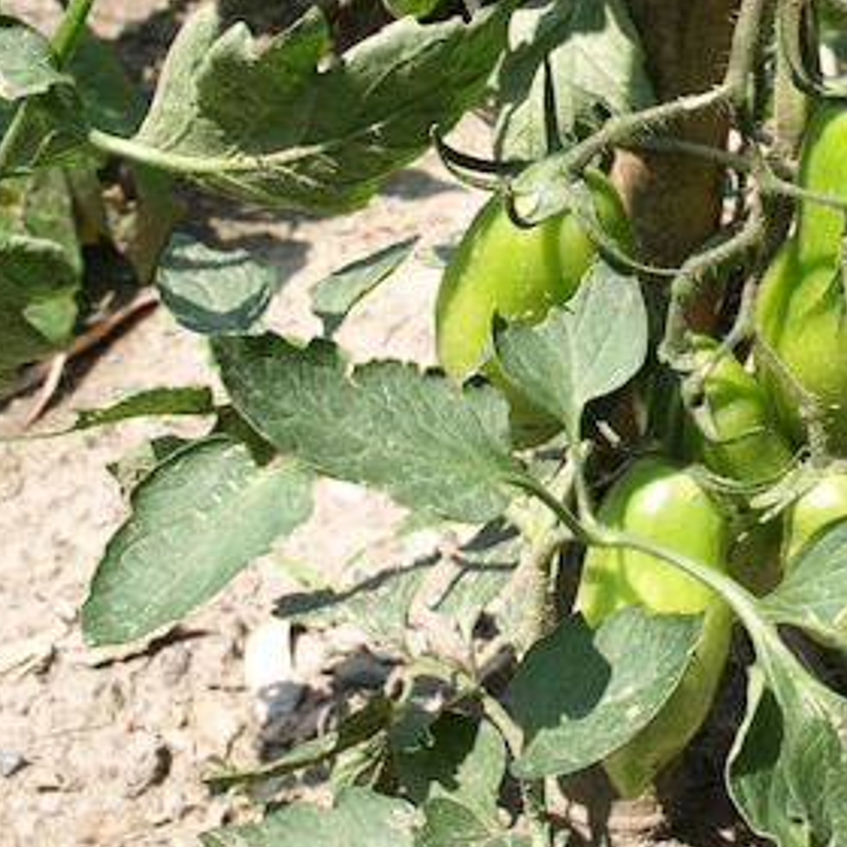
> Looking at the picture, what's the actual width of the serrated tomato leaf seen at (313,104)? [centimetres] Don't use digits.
Four centimetres
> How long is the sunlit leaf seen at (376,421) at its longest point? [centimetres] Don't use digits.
Seven centimetres
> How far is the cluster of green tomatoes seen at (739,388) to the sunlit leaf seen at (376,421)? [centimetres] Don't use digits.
Nine centimetres
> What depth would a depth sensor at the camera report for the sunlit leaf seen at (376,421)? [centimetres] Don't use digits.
Forty-nine centimetres
